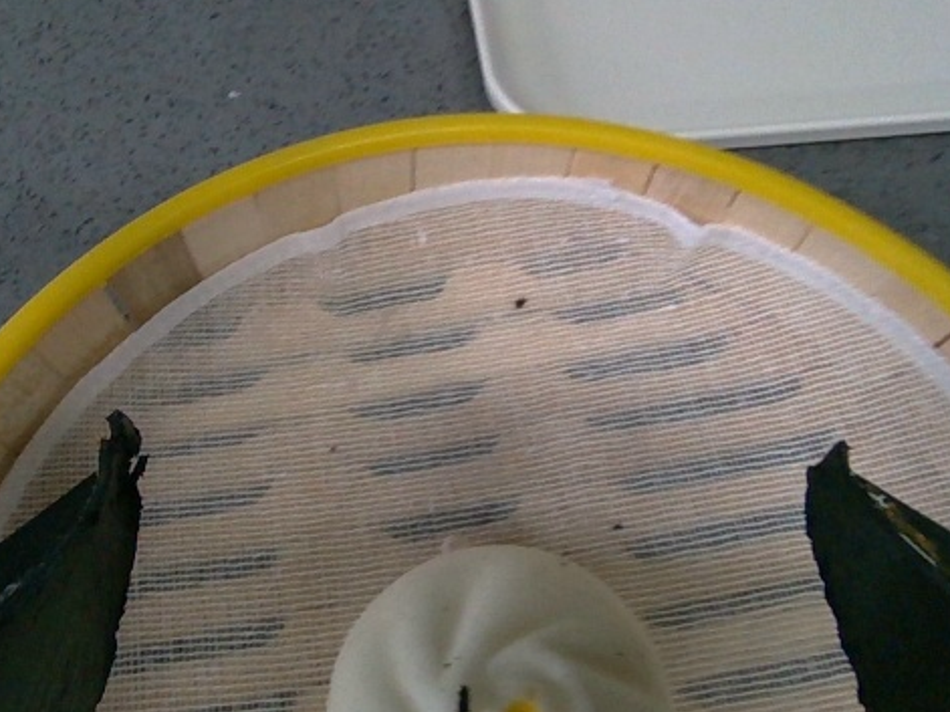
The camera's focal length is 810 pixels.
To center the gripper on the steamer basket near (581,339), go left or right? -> Right.
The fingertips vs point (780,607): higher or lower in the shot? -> In the shot, the fingertips appear higher than point (780,607).
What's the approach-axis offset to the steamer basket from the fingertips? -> 0.078 m more.
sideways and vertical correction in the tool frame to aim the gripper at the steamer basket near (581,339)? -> The gripper should go 0.033 m right and 0.025 m down.
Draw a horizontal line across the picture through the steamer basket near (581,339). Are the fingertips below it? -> Yes.
